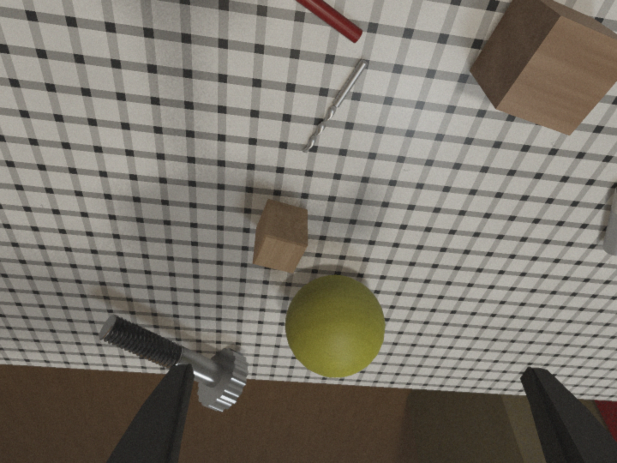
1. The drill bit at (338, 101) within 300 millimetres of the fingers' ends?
Yes
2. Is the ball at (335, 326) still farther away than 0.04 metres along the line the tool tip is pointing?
Yes
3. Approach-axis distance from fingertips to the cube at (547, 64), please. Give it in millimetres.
105 millimetres
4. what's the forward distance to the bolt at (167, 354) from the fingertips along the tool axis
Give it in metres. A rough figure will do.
0.11 metres
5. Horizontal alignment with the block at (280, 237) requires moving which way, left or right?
Left
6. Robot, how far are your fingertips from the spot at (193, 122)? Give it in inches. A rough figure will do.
6 inches
